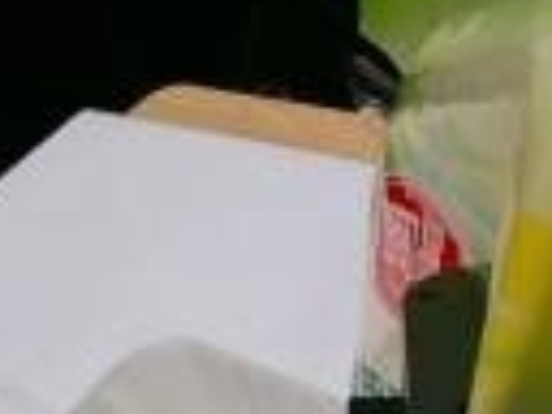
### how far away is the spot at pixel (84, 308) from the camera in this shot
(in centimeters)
about 50.2 centimeters

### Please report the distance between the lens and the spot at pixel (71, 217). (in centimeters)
about 57.8 centimeters

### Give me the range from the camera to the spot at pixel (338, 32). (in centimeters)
about 164.2 centimeters

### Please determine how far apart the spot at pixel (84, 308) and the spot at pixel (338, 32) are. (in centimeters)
about 121.1 centimeters

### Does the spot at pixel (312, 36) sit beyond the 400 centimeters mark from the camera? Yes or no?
no

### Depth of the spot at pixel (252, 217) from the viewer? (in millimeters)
about 512 millimeters

